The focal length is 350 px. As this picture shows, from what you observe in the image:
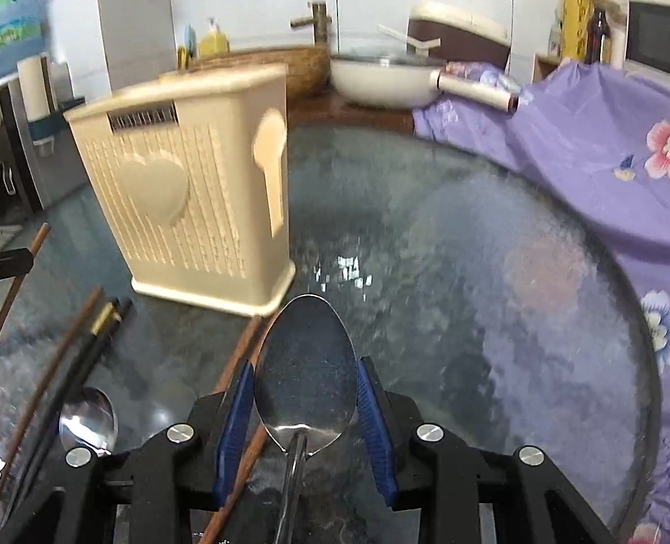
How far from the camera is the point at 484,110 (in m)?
0.640

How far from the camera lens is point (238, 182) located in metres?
0.180

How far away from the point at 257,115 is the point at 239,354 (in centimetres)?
14.3

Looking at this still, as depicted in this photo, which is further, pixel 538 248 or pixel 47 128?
pixel 47 128

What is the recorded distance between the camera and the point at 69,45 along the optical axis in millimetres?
632

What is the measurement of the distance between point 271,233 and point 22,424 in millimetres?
227

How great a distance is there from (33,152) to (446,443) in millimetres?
1059

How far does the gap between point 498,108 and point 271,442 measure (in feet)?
2.332

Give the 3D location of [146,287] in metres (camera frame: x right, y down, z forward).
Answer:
(-0.157, 0.012, 0.261)

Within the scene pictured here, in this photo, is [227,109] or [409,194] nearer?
[227,109]

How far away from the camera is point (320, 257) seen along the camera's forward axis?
0.995 ft

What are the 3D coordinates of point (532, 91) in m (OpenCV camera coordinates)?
(0.486, -0.430, 0.660)

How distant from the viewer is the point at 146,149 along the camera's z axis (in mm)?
174

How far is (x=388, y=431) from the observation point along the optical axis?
0.081m

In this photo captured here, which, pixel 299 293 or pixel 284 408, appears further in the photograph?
pixel 299 293

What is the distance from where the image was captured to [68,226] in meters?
0.365

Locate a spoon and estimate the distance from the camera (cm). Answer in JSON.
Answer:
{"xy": [306, 359], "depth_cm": 12.5}

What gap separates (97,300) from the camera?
0.837 feet
